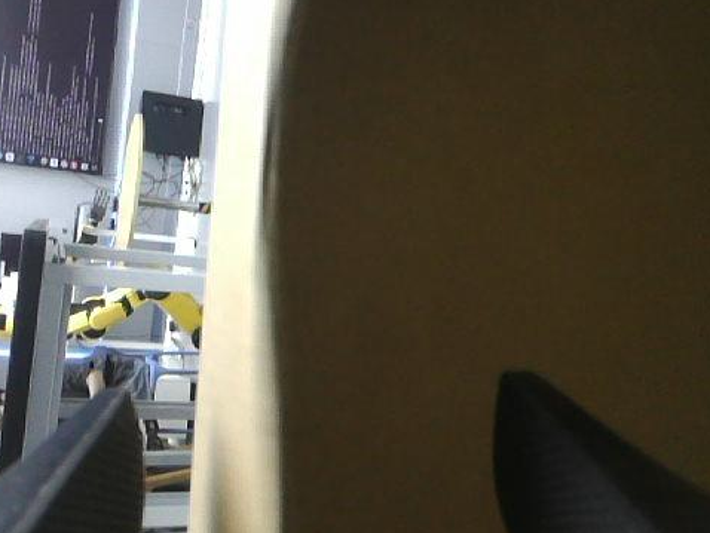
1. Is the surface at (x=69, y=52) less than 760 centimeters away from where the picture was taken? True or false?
True
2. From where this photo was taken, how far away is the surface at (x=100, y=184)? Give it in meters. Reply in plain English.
The surface at (x=100, y=184) lies at roughly 4.194 meters from the camera.
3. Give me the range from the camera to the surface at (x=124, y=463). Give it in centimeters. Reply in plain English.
The distance between the lens and the surface at (x=124, y=463) is 10.8 centimeters.
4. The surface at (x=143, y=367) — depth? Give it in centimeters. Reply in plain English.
The surface at (x=143, y=367) appears at a camera distance of 338.1 centimeters.
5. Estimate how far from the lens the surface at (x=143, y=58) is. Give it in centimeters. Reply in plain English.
From the viewpoint of this photo, the surface at (x=143, y=58) is 420.7 centimeters away.
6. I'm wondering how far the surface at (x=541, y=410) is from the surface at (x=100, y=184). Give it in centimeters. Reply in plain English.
In the real scene, the surface at (x=100, y=184) and the surface at (x=541, y=410) are separated by 438.9 centimeters, point to point.
